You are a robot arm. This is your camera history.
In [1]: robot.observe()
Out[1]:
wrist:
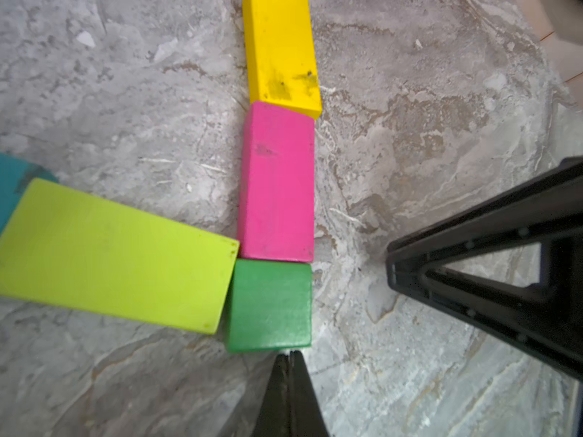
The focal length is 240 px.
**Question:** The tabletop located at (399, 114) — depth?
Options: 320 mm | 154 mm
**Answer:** 154 mm

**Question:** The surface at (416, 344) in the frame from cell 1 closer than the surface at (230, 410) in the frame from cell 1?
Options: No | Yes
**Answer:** No

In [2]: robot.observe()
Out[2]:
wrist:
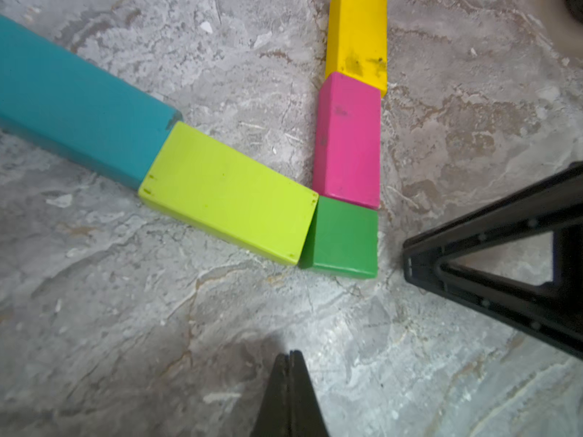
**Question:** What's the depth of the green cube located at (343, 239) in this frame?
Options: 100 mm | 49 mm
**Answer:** 100 mm

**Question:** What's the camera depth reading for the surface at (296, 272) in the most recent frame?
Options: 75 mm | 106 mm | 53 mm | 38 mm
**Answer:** 106 mm

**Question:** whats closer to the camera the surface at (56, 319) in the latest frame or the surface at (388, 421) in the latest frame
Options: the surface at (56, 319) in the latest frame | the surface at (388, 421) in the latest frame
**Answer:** the surface at (56, 319) in the latest frame

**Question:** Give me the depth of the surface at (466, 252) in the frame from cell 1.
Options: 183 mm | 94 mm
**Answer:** 94 mm

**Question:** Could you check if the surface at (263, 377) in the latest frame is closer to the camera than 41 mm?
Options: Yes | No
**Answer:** No

